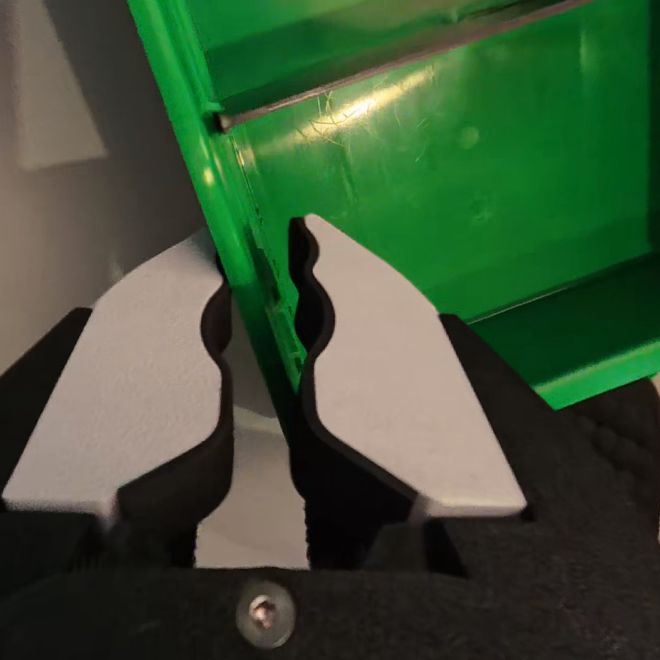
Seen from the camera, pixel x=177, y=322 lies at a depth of 0.089 m.
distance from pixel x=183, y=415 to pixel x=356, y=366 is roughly 0.029 m
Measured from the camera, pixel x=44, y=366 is 0.078 m away.
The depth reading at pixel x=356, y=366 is 0.086 m.
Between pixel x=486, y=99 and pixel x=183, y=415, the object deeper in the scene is pixel x=486, y=99.
